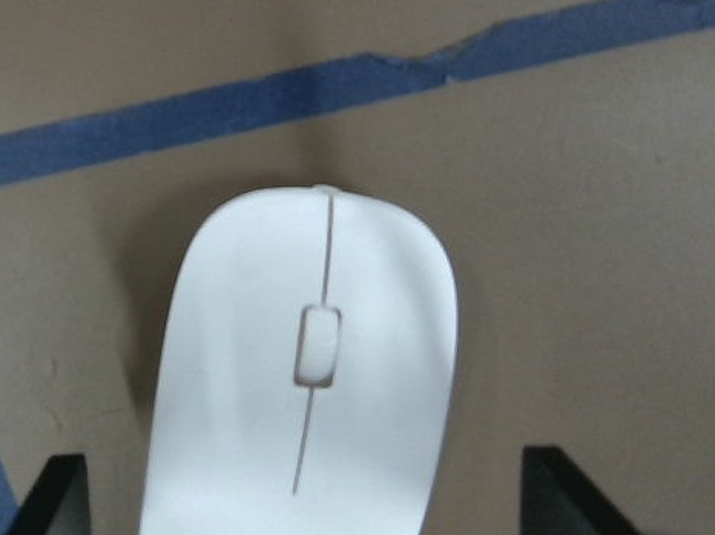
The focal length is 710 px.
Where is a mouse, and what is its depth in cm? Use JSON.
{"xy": [307, 365], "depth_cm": 13.7}
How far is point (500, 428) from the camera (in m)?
0.17
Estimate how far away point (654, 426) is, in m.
0.17
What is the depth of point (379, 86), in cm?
14.0
